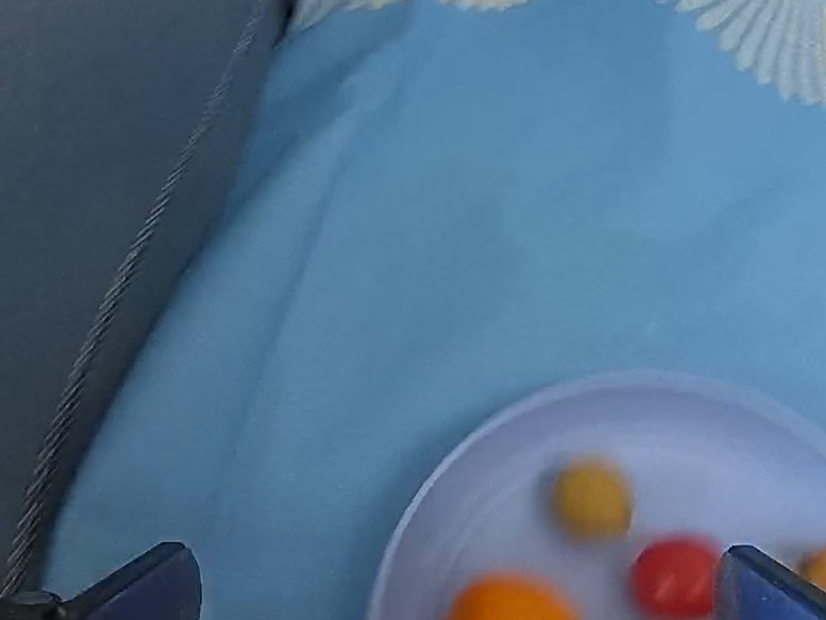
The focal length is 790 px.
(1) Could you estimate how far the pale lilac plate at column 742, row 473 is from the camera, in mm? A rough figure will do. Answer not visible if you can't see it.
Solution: 269 mm
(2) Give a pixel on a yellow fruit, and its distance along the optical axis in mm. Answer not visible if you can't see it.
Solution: column 592, row 499, 256 mm
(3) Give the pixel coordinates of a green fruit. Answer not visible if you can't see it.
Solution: not visible
